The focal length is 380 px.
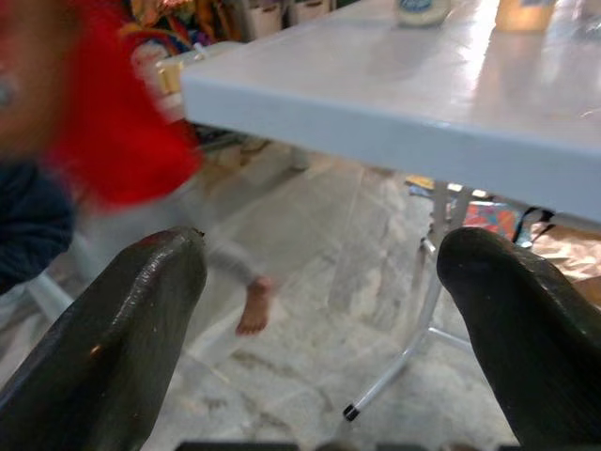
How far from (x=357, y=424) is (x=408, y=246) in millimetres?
571

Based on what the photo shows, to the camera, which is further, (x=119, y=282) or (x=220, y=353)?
(x=220, y=353)

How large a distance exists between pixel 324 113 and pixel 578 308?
21.7 cm

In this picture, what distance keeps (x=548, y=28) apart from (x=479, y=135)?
263mm

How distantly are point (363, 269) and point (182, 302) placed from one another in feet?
3.64

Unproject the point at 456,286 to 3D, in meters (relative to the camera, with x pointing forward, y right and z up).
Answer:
(0.098, 0.040, -0.016)

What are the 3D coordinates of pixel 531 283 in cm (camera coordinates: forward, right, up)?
(7.1, 4.3, -1.1)

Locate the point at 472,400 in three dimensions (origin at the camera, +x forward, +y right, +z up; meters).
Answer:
(0.849, 0.378, -0.390)

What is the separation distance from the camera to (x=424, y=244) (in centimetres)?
121.5

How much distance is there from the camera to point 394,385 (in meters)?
0.89

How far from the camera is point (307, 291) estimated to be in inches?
44.42

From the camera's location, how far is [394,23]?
17.49 inches

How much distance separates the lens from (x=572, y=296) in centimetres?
6.7

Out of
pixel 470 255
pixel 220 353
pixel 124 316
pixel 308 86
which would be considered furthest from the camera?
pixel 220 353

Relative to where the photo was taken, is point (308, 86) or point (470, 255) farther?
point (308, 86)

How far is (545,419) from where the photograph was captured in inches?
2.58

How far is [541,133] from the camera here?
0.659ft

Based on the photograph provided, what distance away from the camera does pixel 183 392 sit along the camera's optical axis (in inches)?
36.94

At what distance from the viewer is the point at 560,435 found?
2.49 inches

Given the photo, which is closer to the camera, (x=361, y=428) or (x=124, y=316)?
(x=124, y=316)

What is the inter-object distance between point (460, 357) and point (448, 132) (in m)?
0.85

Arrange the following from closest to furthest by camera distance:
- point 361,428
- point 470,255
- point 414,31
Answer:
point 470,255, point 414,31, point 361,428

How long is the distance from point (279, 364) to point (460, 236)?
0.94 meters
